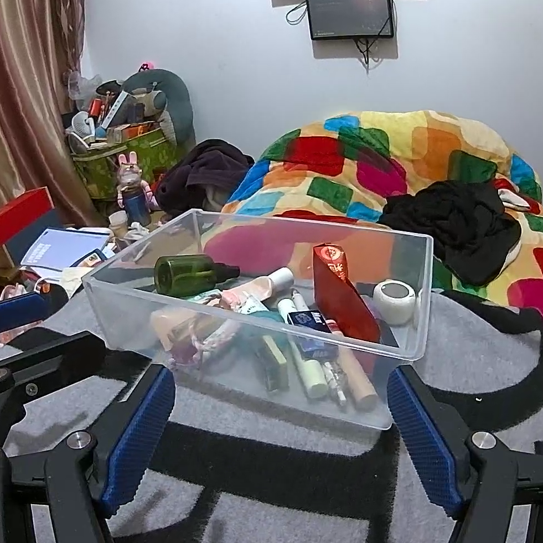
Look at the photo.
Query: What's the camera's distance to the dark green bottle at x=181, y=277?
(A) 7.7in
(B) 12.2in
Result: (B)
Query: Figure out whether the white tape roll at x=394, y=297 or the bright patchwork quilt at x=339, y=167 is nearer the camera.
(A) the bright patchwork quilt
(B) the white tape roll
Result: (B)
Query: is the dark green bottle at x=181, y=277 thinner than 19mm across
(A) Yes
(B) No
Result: (B)
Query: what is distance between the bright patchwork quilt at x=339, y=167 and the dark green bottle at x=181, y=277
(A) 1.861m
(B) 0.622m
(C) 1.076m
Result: (B)
